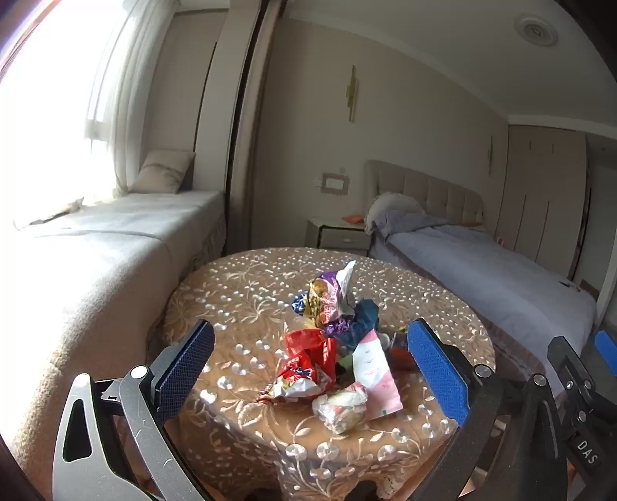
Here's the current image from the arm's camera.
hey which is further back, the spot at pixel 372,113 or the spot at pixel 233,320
spot at pixel 372,113
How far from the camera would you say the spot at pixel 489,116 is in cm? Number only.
221.9
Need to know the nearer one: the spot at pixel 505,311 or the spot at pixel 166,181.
spot at pixel 505,311
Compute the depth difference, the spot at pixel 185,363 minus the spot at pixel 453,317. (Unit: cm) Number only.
-42.5
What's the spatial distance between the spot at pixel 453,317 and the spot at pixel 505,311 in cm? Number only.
59.4
